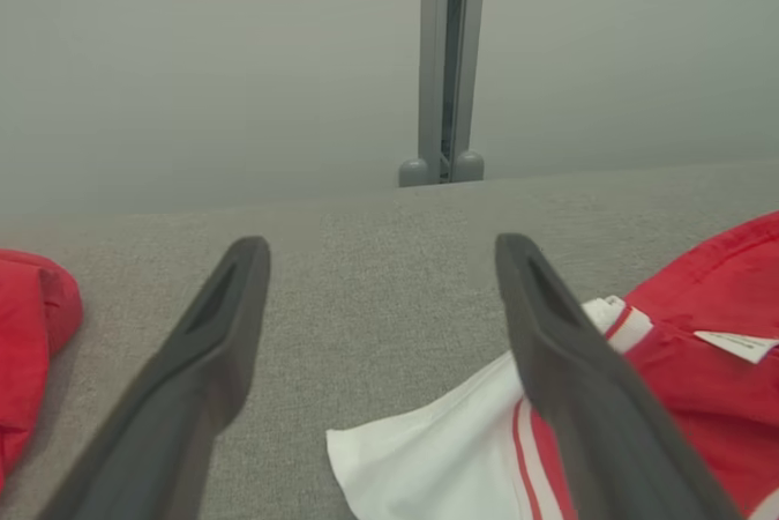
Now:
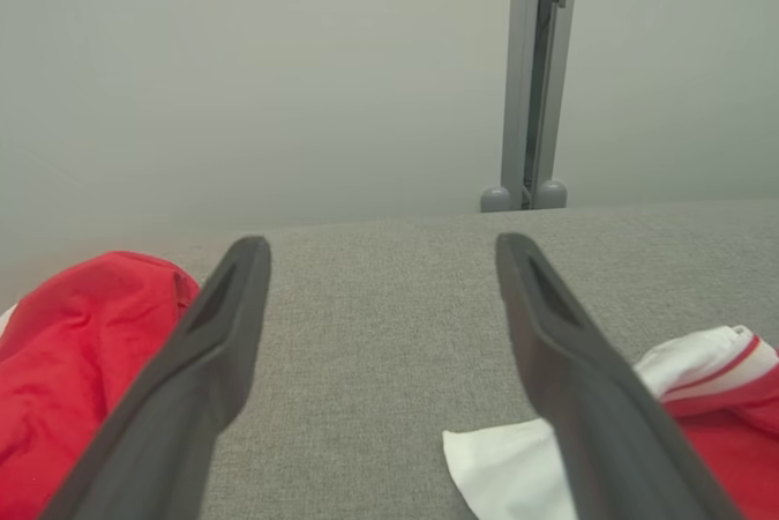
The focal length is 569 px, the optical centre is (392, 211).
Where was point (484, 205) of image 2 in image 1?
[402, 178]
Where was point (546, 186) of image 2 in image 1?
[463, 157]
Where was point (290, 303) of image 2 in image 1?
[180, 294]
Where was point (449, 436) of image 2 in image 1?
[333, 433]
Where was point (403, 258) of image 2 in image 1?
[305, 240]
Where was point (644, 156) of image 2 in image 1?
[558, 125]
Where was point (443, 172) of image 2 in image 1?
[359, 145]
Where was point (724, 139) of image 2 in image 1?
[633, 106]
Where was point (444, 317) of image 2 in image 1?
[343, 302]
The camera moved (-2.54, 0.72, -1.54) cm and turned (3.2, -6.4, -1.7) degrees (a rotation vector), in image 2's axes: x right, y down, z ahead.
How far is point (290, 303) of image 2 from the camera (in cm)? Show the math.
Same point in image 1: (180, 294)
Lens distortion: small
Without the rotation = (180, 294) rotated by (-3.2, 6.4, 1.7) degrees = (245, 318)
Shift in x = 245 - 290 = -45 px
Pixels from centre = 245 - 392 = -147 px
Depth = (focal length * move right - pixels from centre * move ahead) / shift = (569 * (-2.54) - (-147) * (-1.54)) / (-45) = (-1445.26 - 226.38) / (-45) = -1671.64 / (-45) = 37.1 cm
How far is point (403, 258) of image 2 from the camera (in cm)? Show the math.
Same point in image 1: (305, 240)
Lens distortion: small
Without the rotation = (305, 240) rotated by (-3.2, 6.4, 1.7) degrees = (368, 270)
Shift in x = 368 - 403 = -35 px
Pixels from centre = 368 - 392 = -24 px
Depth = (focal length * move right - pixels from centre * move ahead) / shift = (569 * (-2.54) - (-24) * (-1.54)) / (-35) = (-1445.26 - 36.96) / (-35) = -1482.22 / (-35) = 42.3 cm
